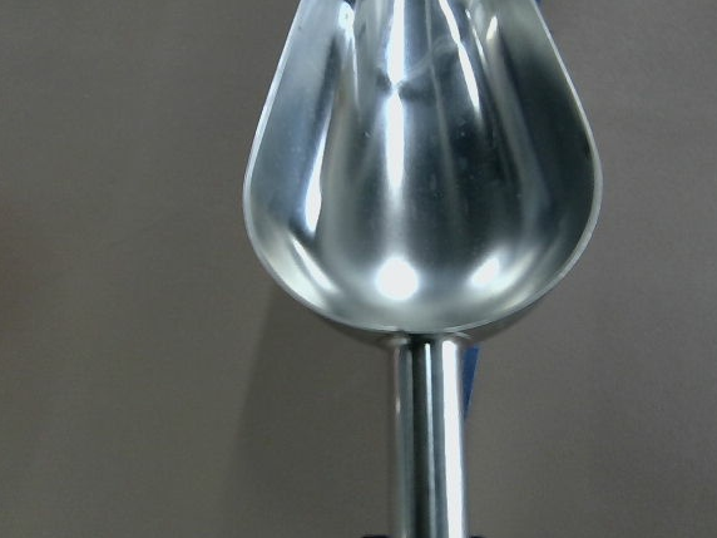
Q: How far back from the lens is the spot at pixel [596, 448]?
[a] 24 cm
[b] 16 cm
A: a
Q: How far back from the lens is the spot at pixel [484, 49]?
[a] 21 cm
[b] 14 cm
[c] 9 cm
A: a
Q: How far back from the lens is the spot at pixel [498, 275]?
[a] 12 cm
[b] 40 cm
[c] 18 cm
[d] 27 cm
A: c
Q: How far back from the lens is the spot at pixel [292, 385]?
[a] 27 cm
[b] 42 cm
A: a
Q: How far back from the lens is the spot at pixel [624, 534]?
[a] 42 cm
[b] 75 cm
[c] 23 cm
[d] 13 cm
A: c
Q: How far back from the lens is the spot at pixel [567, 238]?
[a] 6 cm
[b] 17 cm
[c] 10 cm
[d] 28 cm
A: b
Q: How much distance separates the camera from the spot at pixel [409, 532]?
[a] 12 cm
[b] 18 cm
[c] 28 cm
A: a
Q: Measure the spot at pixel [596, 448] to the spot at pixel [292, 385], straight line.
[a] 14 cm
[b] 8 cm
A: a
